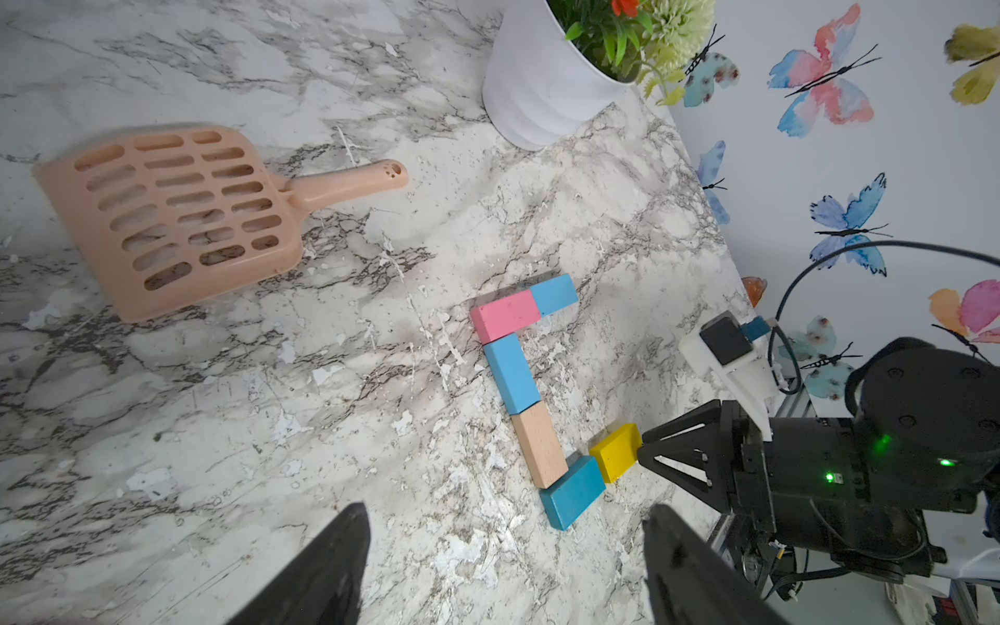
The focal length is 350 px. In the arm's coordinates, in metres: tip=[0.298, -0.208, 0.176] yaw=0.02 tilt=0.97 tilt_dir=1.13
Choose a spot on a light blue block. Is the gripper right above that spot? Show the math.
Light blue block: pixel (553, 294)
Where the gripper would land: (364, 484)
Error right in the image ≈ 0.150 m
Error up in the image ≈ 0.153 m
Image right, in the arm's axes = (cos(yaw), sin(yaw)) = (cos(0.02), sin(0.02)) = (1.000, 0.020)
Image up, in the arm's axes = (-sin(yaw), cos(yaw)) = (-0.020, 1.000)
Move = error right × image right + error up × image up = 0.150 × (1.000, 0.020) + 0.153 × (-0.020, 1.000) = (0.147, 0.156) m
Target = tip + move = (0.298, -0.208) + (0.147, 0.156) = (0.445, -0.052) m
Length of the move = √(0.147² + 0.156²) = 0.214 m
Lined up (within 0.02 m)? 0.214 ≥ 0.02, so no
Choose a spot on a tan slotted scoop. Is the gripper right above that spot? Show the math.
Tan slotted scoop: pixel (182, 220)
Where the gripper would land: (364, 484)
Error right in the image ≈ -0.117 m
Error up in the image ≈ 0.127 m
Image right, in the arm's axes = (cos(yaw), sin(yaw)) = (cos(0.02), sin(0.02)) = (1.000, 0.020)
Image up, in the arm's axes = (-sin(yaw), cos(yaw)) = (-0.020, 1.000)
Move = error right × image right + error up × image up = -0.117 × (1.000, 0.020) + 0.127 × (-0.020, 1.000) = (-0.120, 0.125) m
Target = tip + move = (0.298, -0.208) + (-0.120, 0.125) = (0.178, -0.083) m
Length of the move = √((-0.120)² + 0.125²) = 0.173 m
Lined up (within 0.02 m)? 0.173 ≥ 0.02, so no
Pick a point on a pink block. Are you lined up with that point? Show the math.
Pink block: pixel (512, 313)
Where the gripper would land: (364, 484)
Error right in the image ≈ 0.102 m
Error up in the image ≈ 0.124 m
Image right, in the arm's axes = (cos(yaw), sin(yaw)) = (cos(0.02), sin(0.02)) = (1.000, 0.020)
Image up, in the arm's axes = (-sin(yaw), cos(yaw)) = (-0.020, 1.000)
Move = error right × image right + error up × image up = 0.102 × (1.000, 0.020) + 0.124 × (-0.020, 1.000) = (0.100, 0.126) m
Target = tip + move = (0.298, -0.208) + (0.100, 0.126) = (0.398, -0.082) m
Length of the move = √(0.100² + 0.126²) = 0.161 m
Lined up (within 0.02 m)? 0.161 ≥ 0.02, so no
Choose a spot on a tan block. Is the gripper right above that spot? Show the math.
Tan block: pixel (533, 424)
Where the gripper would land: (364, 484)
Error right in the image ≈ 0.124 m
Error up in the image ≈ 0.039 m
Image right, in the arm's axes = (cos(yaw), sin(yaw)) = (cos(0.02), sin(0.02)) = (1.000, 0.020)
Image up, in the arm's axes = (-sin(yaw), cos(yaw)) = (-0.020, 1.000)
Move = error right × image right + error up × image up = 0.124 × (1.000, 0.020) + 0.039 × (-0.020, 1.000) = (0.123, 0.041) m
Target = tip + move = (0.298, -0.208) + (0.123, 0.041) = (0.421, -0.167) m
Length of the move = √(0.123² + 0.041²) = 0.130 m
Lined up (within 0.02 m)? 0.130 ≥ 0.02, so no
